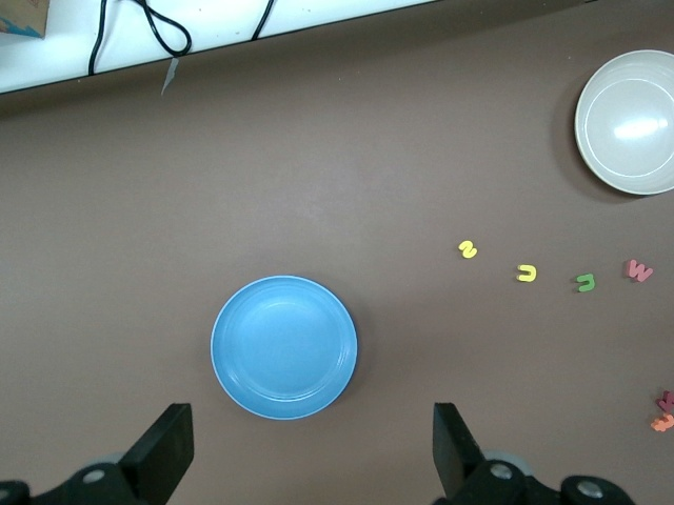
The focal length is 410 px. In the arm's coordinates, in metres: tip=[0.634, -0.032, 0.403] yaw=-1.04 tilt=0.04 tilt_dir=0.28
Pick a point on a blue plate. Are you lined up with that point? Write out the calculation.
Blue plate: at (284, 346)
Spot straight below the gripper: (330, 286)
Error right in the picture ≈ -0.065 m
Error up in the picture ≈ -0.081 m
Picture right, in the arm's axes = (cos(yaw), sin(yaw)) = (cos(-1.04), sin(-1.04)) = (0.506, -0.862)
Picture up, in the arm's axes = (-sin(yaw), cos(yaw)) = (0.862, 0.506)
Move = error right × picture right + error up × picture up = -0.065 × (0.506, -0.862) + (-0.081) × (0.862, 0.506) = (-0.103, 0.015) m
Target = tip + move = (0.634, -0.032) + (-0.103, 0.015) = (0.531, -0.017) m
Distance to move = √((-0.103)² + 0.015²) = 0.104 m
Lined up (within 0.02 m)? 0.104 ≥ 0.02, so no
